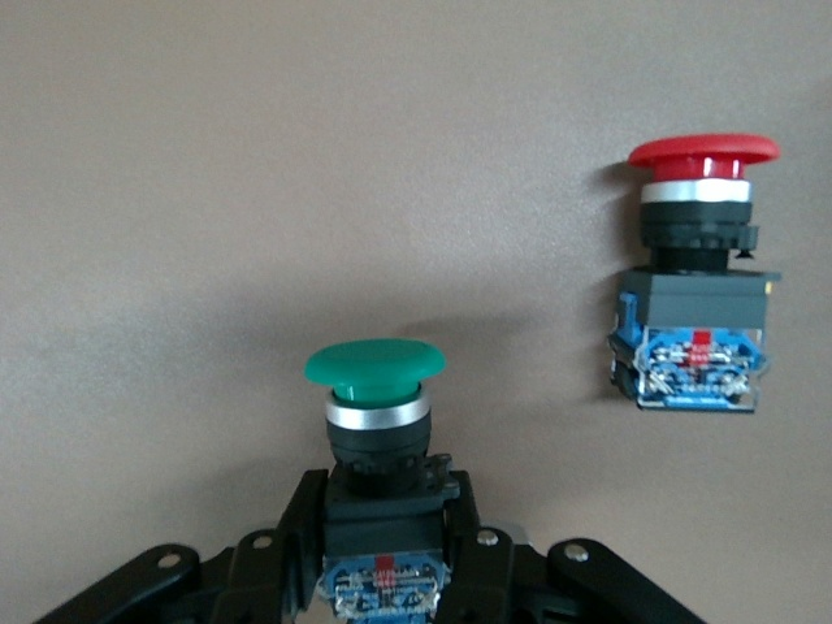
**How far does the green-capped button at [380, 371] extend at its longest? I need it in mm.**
36mm.

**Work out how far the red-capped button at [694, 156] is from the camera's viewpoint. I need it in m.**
0.134m.

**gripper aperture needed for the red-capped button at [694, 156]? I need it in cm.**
1.1cm.

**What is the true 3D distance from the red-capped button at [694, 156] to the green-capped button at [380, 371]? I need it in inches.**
4.0in.

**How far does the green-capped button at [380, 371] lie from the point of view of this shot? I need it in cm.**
12.9cm.

